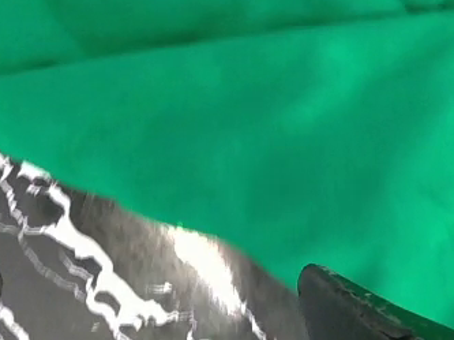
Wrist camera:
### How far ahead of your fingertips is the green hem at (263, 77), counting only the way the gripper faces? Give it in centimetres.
5.3

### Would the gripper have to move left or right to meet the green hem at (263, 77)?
right

